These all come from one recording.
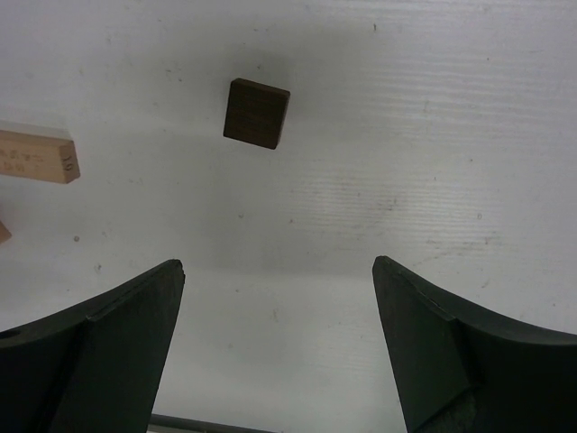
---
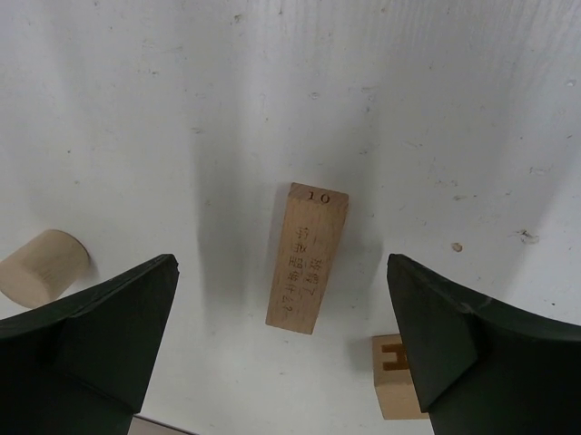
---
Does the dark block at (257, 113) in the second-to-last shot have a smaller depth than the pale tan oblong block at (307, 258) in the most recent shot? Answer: nope
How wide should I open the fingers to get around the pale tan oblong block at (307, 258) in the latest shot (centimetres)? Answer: 2.4
